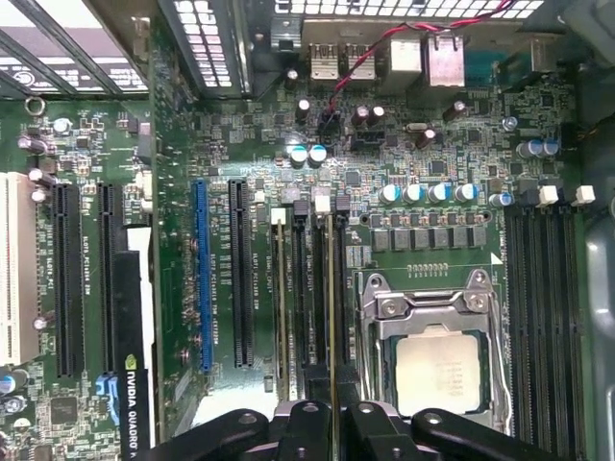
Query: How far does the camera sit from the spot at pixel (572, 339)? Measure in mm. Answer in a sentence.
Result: Relative to the camera, the spot at pixel (572, 339) sits at a depth of 200mm.
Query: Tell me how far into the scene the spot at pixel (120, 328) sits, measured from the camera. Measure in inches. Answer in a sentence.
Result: The range from the camera to the spot at pixel (120, 328) is 4.6in.
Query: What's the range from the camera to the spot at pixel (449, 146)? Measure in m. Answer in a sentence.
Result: Along the camera's viewing axis, the spot at pixel (449, 146) is 0.200m out.
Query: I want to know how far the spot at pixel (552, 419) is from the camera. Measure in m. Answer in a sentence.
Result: The depth of the spot at pixel (552, 419) is 0.199m.
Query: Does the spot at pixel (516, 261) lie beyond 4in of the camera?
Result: Yes
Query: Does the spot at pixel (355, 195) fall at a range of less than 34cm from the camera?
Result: Yes
